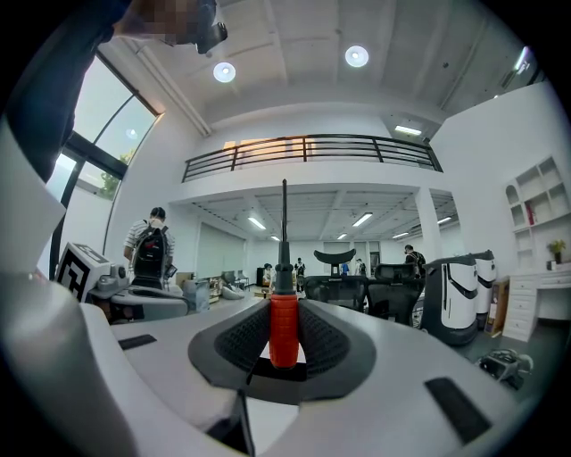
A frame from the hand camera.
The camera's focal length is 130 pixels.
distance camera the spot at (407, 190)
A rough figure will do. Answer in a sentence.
From where the picture was taken, the spot at (407, 190) is about 201 cm away.

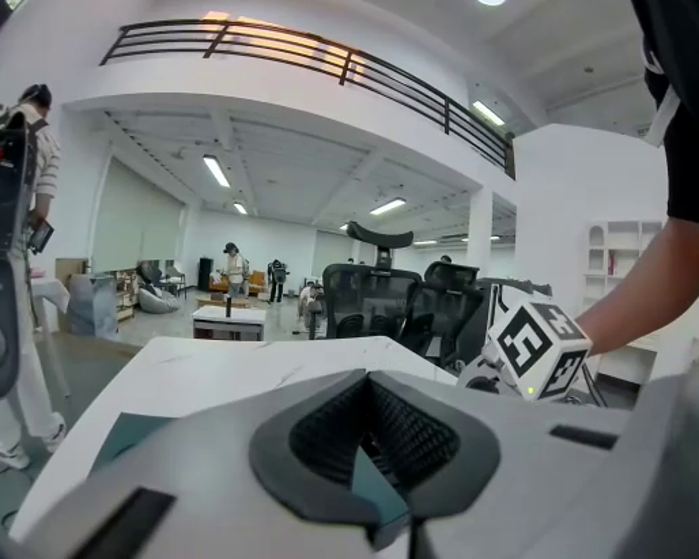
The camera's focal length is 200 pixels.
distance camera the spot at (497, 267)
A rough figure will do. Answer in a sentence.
From where the picture was taken, the spot at (497, 267) is about 441 cm away.

